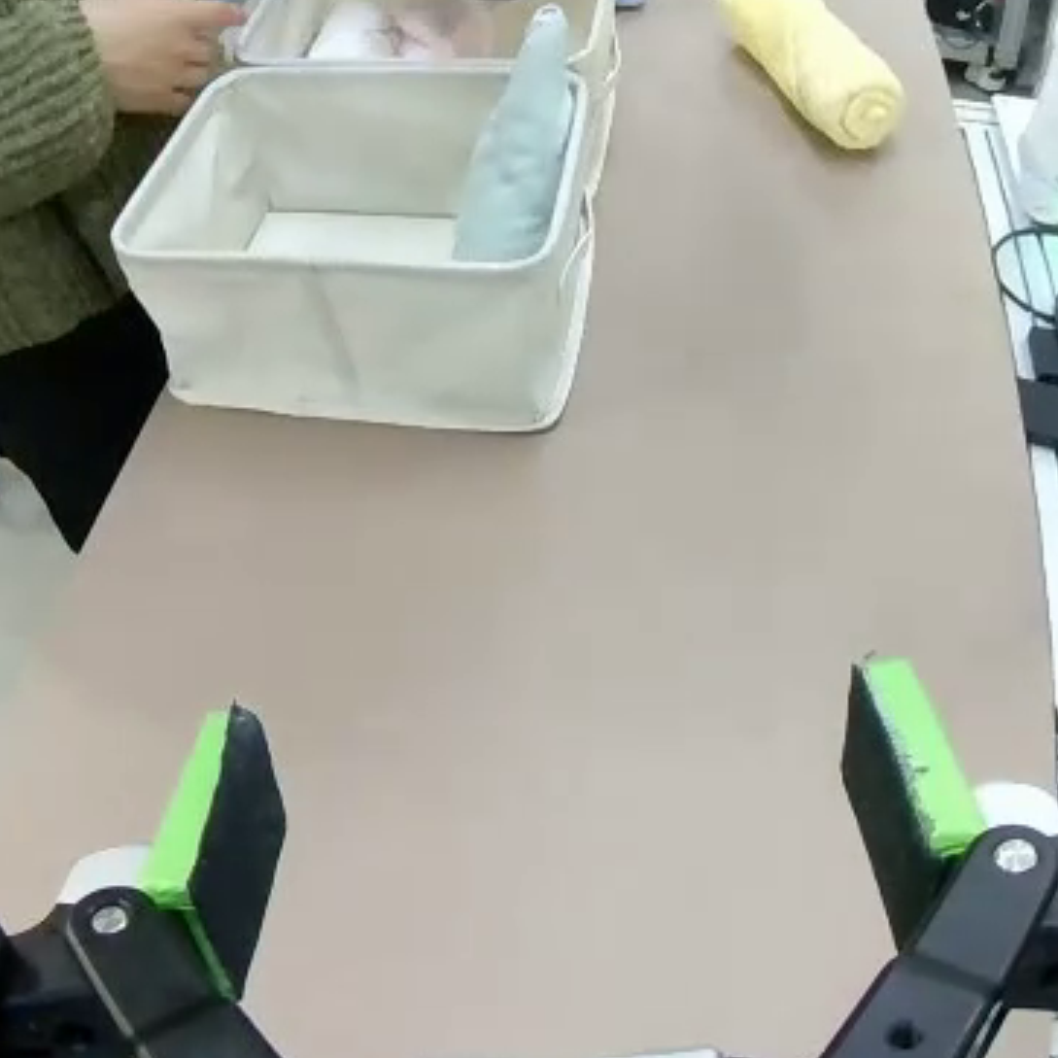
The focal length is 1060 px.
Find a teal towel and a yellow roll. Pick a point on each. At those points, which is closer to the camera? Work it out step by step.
Teal towel: at (514, 182), depth: about 64.9 cm
Yellow roll: at (805, 48), depth: about 83.0 cm
Compare the depths: 64.9 < 83.0
Closer to the camera: teal towel
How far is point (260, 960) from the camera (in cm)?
47.6
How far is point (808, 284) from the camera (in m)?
0.74
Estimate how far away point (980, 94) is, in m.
2.42
